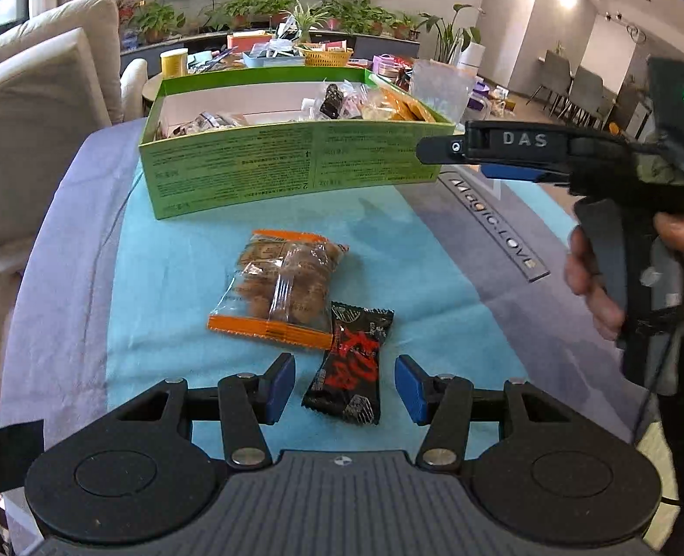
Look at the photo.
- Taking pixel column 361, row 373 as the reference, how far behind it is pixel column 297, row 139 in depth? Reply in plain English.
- How much farther pixel column 297, row 139 is than pixel column 361, row 373 from the camera: 2.8 inches.
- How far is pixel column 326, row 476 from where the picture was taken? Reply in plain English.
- Seen from the camera, pixel column 326, row 476 lies at a depth of 2.1 inches.
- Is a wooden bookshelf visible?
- no
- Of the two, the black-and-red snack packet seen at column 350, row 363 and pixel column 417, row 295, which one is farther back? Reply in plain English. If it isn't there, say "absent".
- As for the black-and-red snack packet seen at column 350, row 363 and pixel column 417, row 295, the farther away is pixel column 417, row 295.
